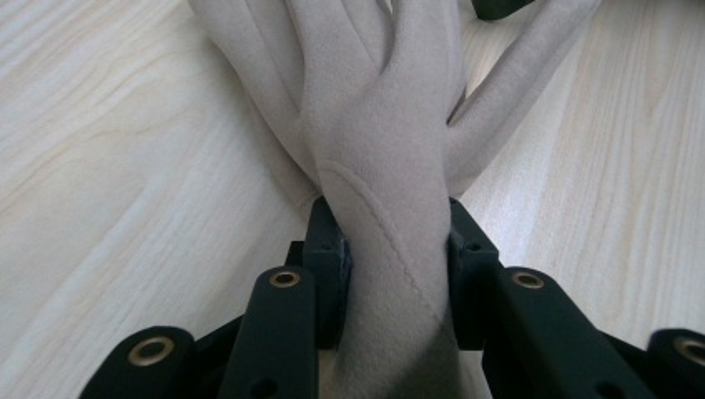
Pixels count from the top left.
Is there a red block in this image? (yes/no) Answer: No.
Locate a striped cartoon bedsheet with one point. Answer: Not in this picture.
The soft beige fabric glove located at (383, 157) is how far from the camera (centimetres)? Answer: 8.5cm.
